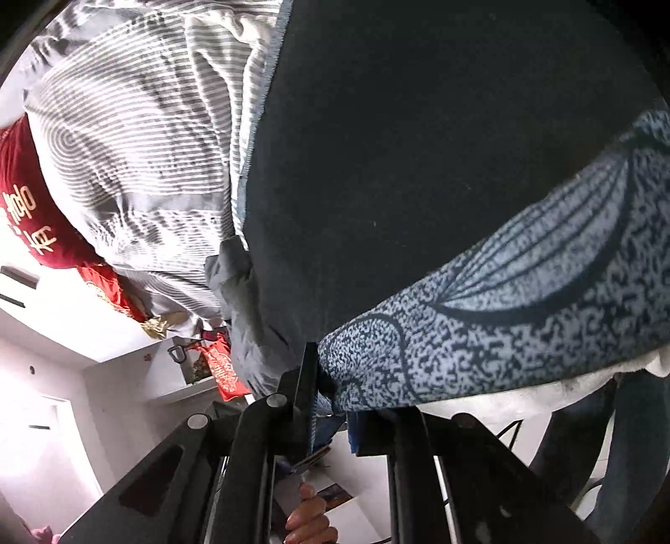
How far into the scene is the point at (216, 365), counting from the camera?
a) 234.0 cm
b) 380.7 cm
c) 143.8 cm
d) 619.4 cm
c
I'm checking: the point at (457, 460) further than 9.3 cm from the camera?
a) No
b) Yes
a
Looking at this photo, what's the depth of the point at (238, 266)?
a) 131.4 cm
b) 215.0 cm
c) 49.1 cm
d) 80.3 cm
c
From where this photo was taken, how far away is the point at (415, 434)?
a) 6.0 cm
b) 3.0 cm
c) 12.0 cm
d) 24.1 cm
a
